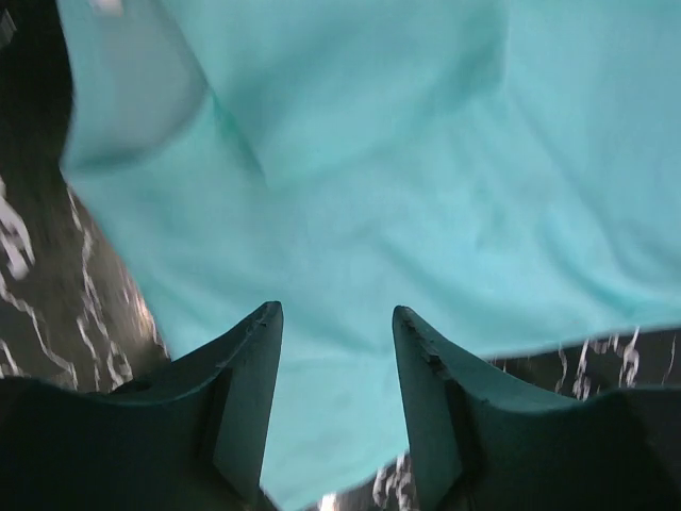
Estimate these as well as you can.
Please find the distance between the teal fabric located at (462,160) and the gripper's fingertips. 6.0in
